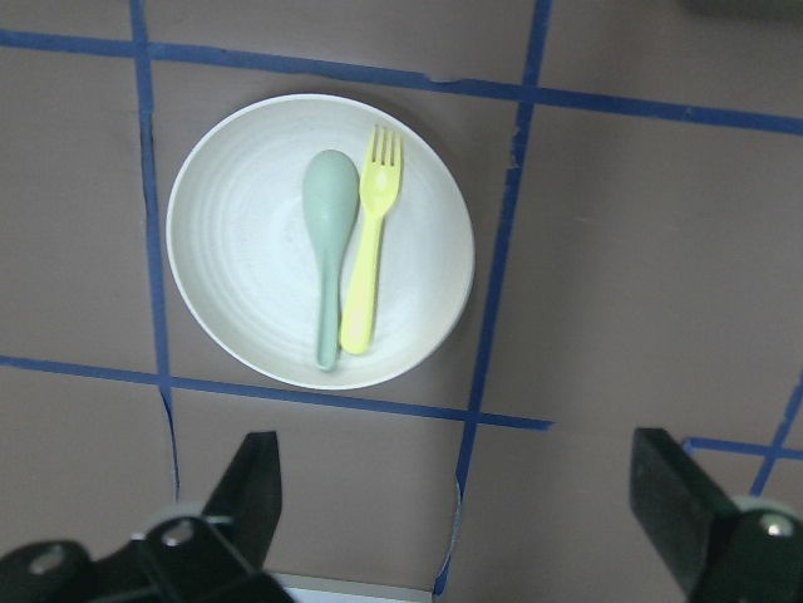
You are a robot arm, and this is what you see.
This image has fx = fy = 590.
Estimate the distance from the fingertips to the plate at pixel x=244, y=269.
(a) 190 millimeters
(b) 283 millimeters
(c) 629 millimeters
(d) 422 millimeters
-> (b) 283 millimeters
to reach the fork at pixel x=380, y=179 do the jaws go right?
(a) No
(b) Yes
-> (a) No
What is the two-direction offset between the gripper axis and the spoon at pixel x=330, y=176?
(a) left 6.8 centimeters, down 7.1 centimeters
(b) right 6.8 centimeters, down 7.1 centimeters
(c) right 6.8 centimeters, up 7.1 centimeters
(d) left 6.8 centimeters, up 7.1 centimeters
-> (d) left 6.8 centimeters, up 7.1 centimeters
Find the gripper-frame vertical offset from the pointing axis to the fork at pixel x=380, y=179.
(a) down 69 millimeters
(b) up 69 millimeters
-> (b) up 69 millimeters
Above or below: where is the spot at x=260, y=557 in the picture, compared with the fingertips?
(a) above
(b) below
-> (b) below
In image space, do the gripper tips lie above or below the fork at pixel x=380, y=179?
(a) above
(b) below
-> (b) below
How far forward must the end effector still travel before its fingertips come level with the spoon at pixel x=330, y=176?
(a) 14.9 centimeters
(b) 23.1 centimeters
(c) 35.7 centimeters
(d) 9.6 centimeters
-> (b) 23.1 centimeters
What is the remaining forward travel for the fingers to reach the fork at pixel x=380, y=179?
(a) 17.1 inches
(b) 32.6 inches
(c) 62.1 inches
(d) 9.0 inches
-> (d) 9.0 inches
